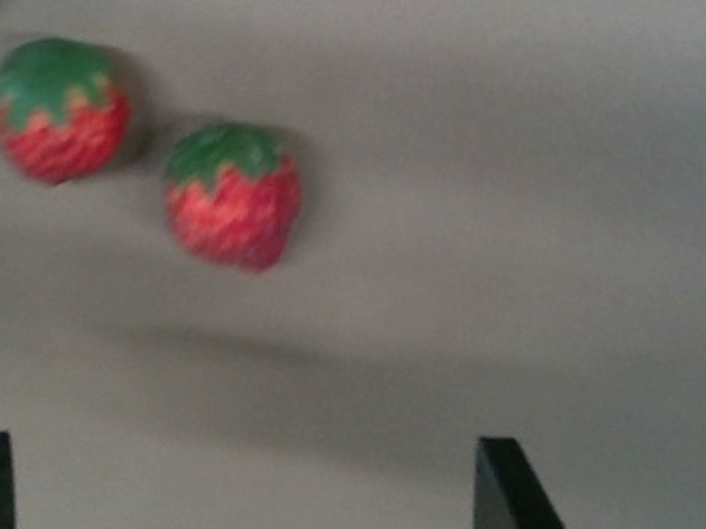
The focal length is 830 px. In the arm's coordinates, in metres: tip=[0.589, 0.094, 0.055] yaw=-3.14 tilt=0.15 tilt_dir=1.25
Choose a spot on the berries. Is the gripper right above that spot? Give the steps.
Berries: pixel (58, 110)
Going straight down, the gripper lands at: (275, 323)
Offset right in the image ≈ -0.044 m
Offset up in the image ≈ 0.064 m
Image right, in the arm's axes = (cos(yaw), sin(yaw)) = (cos(-3.14), sin(-3.14)) = (-1.000, -0.002)
Image up, in the arm's axes = (-sin(yaw), cos(yaw)) = (0.002, -1.000)
Move = offset right × image right + offset up × image up = -0.044 × (-1.000, -0.002) + 0.064 × (0.002, -1.000) = (0.044, -0.064) m
Goal = tip + move = (0.589, 0.094) + (0.044, -0.064) = (0.633, 0.030) m
Distance to move = √(0.044² + (-0.064)²) = 0.078 m
Lined up (within 0.02 m)? 0.078 ≥ 0.02, so no
